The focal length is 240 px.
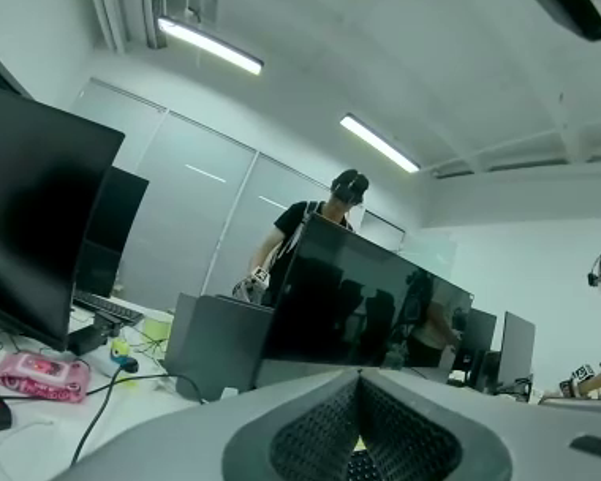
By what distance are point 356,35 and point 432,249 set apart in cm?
304.7

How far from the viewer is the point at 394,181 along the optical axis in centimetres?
371.0

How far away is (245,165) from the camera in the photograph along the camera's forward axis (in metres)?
2.963

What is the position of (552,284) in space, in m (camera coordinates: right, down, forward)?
(2.616, 0.430, 1.628)

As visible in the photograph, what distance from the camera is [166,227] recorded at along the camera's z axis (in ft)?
8.735

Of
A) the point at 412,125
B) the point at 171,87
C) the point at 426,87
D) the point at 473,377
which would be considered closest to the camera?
the point at 473,377

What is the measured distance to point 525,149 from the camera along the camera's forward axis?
2.256 meters

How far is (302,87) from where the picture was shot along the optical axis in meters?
3.145

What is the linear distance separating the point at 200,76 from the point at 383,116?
2.540 meters

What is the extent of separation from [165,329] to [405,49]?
3.056 meters

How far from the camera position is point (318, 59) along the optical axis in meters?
2.699

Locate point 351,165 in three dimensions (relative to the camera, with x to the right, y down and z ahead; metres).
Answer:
(0.737, -1.133, 3.440)

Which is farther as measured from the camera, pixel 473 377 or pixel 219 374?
pixel 473 377

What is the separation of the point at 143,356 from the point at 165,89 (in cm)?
322.1

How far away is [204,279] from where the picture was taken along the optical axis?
2790 millimetres

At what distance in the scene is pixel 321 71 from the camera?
2.891 metres

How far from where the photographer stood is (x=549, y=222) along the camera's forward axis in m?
1.867

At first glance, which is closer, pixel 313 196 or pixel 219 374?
pixel 219 374

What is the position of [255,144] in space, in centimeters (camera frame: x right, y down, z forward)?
(-59.3, -120.9, 299.5)

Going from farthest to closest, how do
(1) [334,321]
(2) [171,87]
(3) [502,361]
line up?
(2) [171,87] > (3) [502,361] > (1) [334,321]

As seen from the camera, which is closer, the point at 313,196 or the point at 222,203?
the point at 222,203

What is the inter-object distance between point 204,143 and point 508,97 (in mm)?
3518

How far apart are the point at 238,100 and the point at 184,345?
10.508ft
